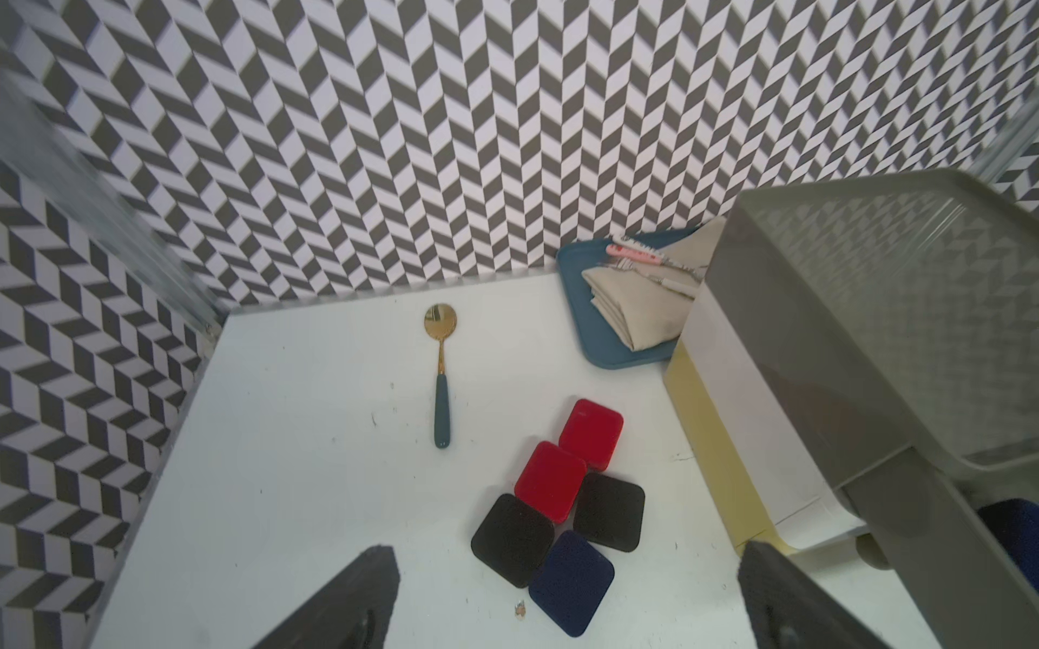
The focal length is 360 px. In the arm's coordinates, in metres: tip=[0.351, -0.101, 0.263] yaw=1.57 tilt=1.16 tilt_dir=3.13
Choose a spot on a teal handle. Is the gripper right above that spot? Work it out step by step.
Teal handle: at (442, 414)
Going straight down, the gripper lands at: (539, 626)
Gap right in the image ≈ -0.107 m
Gap up in the image ≈ 0.175 m
Image right, in the arm's axes = (cos(yaw), sin(yaw)) = (cos(1.57), sin(1.57)) = (0.001, 1.000)
Image up, in the arm's axes = (-sin(yaw), cos(yaw)) = (-1.000, 0.001)
Move = gap right * image right + gap up * image up = -0.107 * (0.001, 1.000) + 0.175 * (-1.000, 0.001) = (-0.175, -0.107) m
Target = tip + move = (0.351, -0.101) + (-0.175, -0.107) = (0.176, -0.208) m
Distance to move = sqrt((-0.175)^2 + (-0.107)^2) = 0.205 m
Lined up (within 0.02 m)? 0.205 >= 0.02, so no
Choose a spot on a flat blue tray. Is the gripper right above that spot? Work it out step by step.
Flat blue tray: at (606, 349)
Going straight down, the gripper lands at: (539, 626)
Gap right in the image ≈ 0.083 m
Gap up in the image ≈ 0.260 m
Image right, in the arm's axes = (cos(yaw), sin(yaw)) = (cos(1.57), sin(1.57)) = (0.001, 1.000)
Image up, in the arm's axes = (-sin(yaw), cos(yaw)) = (-1.000, 0.001)
Move = gap right * image right + gap up * image up = 0.083 * (0.001, 1.000) + 0.260 * (-1.000, 0.001) = (-0.260, 0.083) m
Target = tip + move = (0.351, -0.101) + (-0.260, 0.083) = (0.091, -0.018) m
Distance to move = sqrt((-0.260)^2 + 0.083^2) = 0.273 m
Lined up (within 0.02 m)? 0.273 >= 0.02, so no
